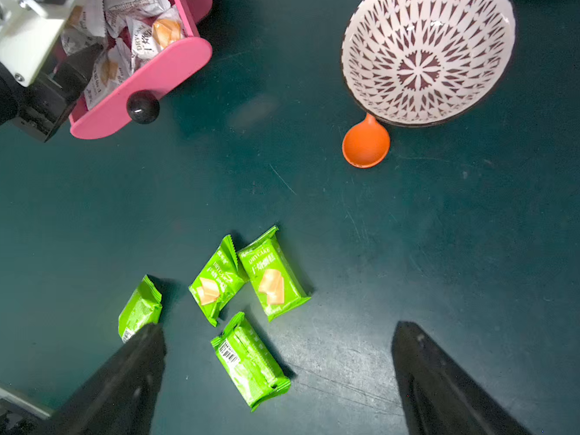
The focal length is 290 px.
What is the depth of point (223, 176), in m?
0.34
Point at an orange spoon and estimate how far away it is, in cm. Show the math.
Location: (365, 145)
Edge pixels: (350, 128), (381, 160)
Apparent span = sqrt((381 - 350)^2 + (160 - 128)^2) = 45 px
Real span ≈ 4.0 cm
Depth = focal length * real span / apparent span = 290 * 4.0 / 45 = 25.8 cm
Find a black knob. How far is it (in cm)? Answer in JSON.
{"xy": [143, 105], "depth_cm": 27.9}
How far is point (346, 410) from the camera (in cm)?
26.1
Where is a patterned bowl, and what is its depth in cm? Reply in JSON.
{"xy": [429, 33], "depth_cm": 24.6}
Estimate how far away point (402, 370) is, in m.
0.08
